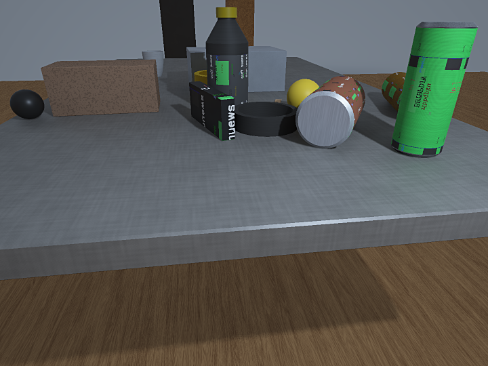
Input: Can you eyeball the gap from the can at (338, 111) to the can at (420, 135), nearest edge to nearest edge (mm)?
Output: 42
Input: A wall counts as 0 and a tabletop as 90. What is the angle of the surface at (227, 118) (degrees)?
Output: 0
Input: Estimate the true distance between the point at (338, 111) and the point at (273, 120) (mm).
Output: 87
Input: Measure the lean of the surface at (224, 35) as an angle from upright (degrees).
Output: 32
